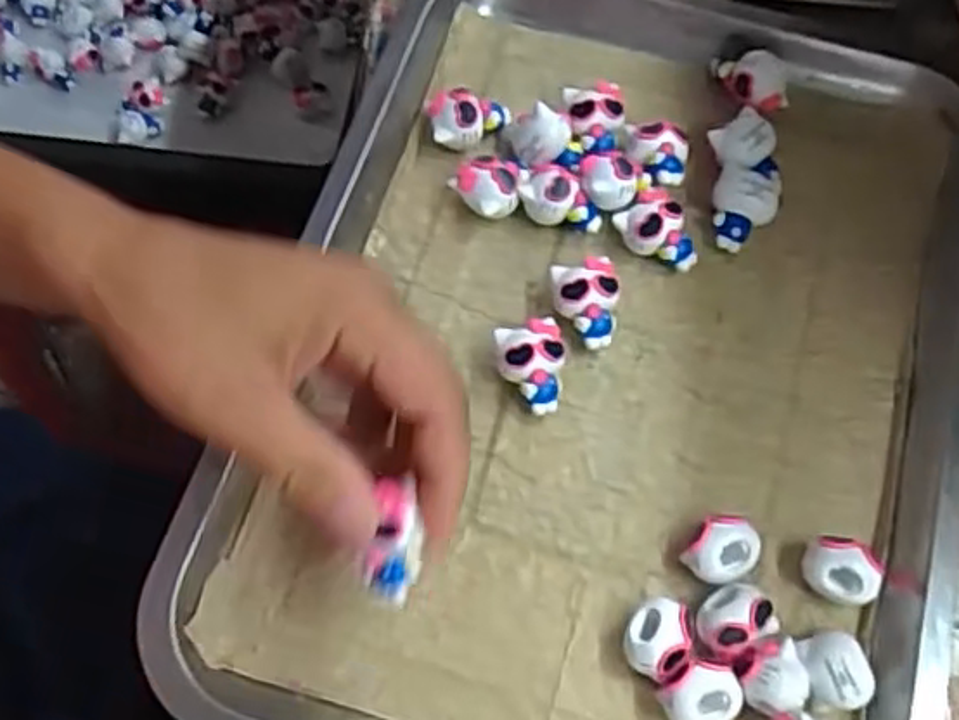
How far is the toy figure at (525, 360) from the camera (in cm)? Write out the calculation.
Endpoints: (536, 317), (536, 415)
True size ≈ 3.7 cm
Size in pixels = 415 − 317 = 98 px
Focal length ≈ 1020 px
Distance from the camera = focal length × true size ÷ size in pixels = 1020 × 3.7 ÷ 98 = 38.5 cm
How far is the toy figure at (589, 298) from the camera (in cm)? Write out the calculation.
Endpoints: (589, 256), (589, 350)
True size ≈ 3.7 cm
Size in pixels = 350 − 256 = 94 px
Distance from the camera = focal length × true size ÷ size in pixels = 1020 × 3.7 ÷ 94 = 40.1 cm
